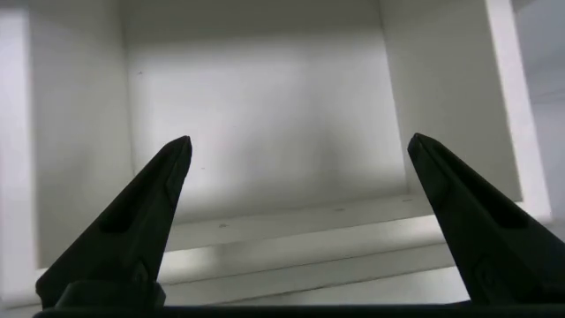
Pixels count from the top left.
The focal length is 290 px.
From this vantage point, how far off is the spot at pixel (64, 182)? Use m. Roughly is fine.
About 0.19 meters
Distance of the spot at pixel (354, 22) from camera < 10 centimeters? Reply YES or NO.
NO
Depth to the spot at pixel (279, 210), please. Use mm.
About 313 millimeters
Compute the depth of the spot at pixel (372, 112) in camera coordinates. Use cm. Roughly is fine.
About 33 centimeters
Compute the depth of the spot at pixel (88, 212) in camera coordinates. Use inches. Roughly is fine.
About 8 inches
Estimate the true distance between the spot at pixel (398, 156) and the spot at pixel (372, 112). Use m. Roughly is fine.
About 0.06 meters
